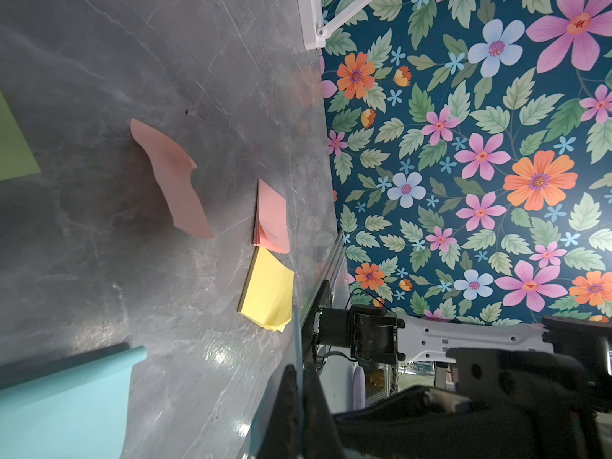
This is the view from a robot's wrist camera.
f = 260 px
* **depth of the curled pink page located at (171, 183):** 19.0 cm
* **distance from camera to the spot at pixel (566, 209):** 58.7 cm
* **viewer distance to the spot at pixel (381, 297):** 82.7 cm
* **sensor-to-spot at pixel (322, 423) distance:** 6.2 cm
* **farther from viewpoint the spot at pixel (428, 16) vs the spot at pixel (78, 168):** The spot at pixel (428, 16)
